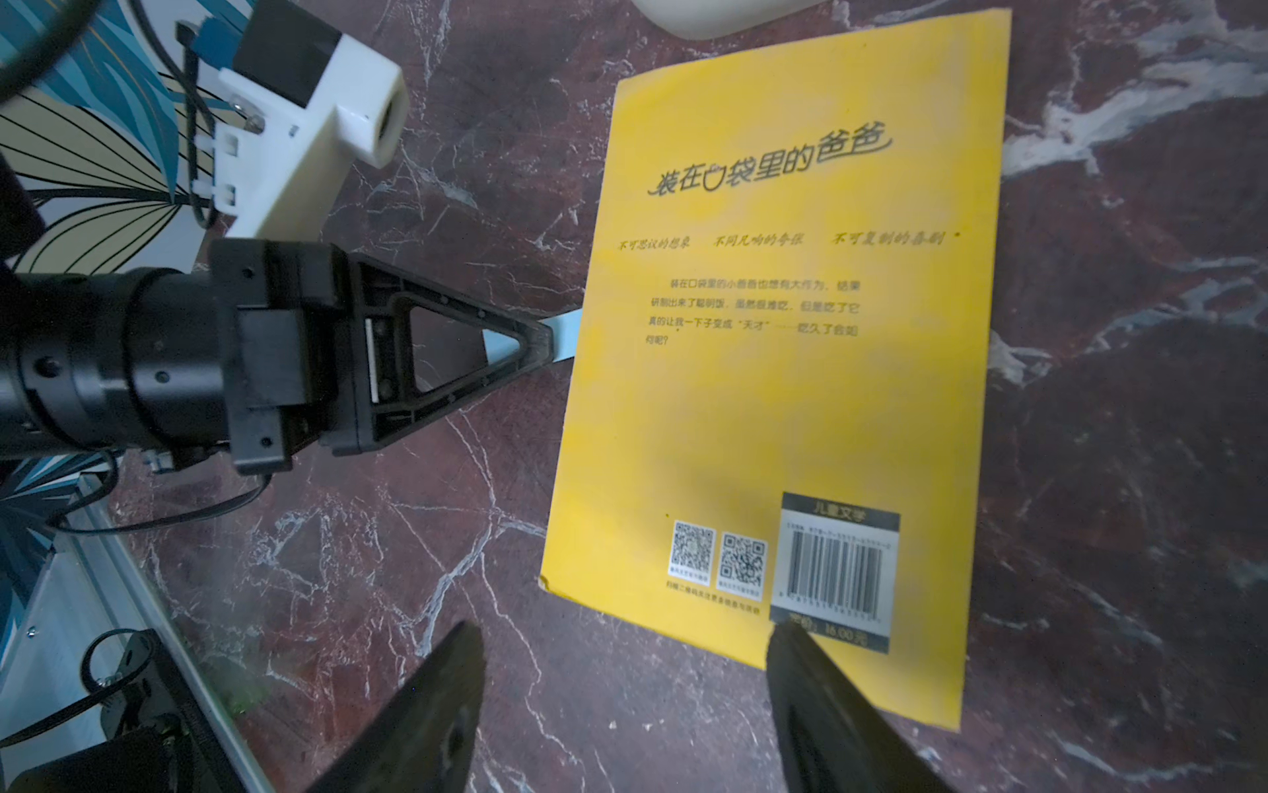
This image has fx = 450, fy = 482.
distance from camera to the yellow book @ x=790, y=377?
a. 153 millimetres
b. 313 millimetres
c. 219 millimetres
a

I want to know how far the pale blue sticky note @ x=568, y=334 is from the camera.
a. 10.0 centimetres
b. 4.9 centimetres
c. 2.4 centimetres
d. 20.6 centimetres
d

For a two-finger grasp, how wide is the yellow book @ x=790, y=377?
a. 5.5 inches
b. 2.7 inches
a

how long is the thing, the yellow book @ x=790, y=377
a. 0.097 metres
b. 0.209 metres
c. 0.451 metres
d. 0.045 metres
b

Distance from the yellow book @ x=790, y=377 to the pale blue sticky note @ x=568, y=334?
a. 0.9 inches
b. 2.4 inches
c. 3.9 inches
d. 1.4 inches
c

